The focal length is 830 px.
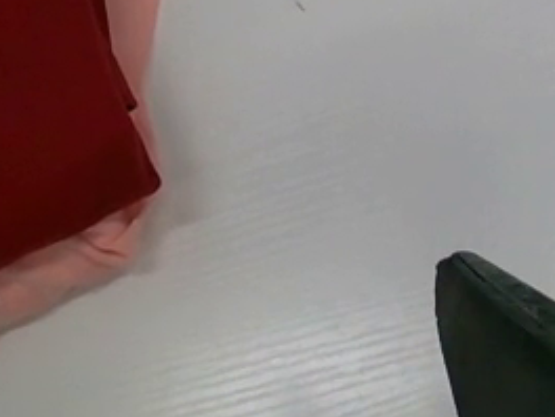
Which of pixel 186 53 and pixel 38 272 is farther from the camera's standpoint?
pixel 186 53

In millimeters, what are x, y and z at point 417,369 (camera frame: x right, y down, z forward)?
(54, 62, 324)

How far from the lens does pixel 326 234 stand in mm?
343

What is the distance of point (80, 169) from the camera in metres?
0.298

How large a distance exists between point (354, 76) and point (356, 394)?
0.134 metres

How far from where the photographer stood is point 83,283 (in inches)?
13.90

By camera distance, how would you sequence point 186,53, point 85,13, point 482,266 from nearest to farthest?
point 482,266, point 85,13, point 186,53

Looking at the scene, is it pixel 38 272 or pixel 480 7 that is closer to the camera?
pixel 38 272

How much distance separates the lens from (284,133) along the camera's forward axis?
0.357 meters

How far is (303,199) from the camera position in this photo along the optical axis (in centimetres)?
34.8

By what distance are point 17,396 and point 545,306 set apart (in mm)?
281

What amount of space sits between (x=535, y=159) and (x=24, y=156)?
0.202 metres

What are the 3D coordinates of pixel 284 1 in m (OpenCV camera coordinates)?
(0.003, -0.095, 0.374)

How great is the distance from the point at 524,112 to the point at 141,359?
7.41 inches

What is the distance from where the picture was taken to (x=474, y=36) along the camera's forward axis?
1.165ft

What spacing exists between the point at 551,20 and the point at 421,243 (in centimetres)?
11.2

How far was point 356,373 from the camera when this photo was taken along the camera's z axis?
0.327 metres

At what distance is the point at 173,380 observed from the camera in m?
0.337

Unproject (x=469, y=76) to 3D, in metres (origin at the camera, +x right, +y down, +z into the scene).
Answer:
(0.081, -0.056, 0.351)

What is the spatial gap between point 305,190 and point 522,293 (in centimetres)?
23.3

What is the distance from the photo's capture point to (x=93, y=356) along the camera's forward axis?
1.130 ft

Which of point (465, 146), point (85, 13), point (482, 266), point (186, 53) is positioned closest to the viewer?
point (482, 266)

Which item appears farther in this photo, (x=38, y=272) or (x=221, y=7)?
(x=221, y=7)
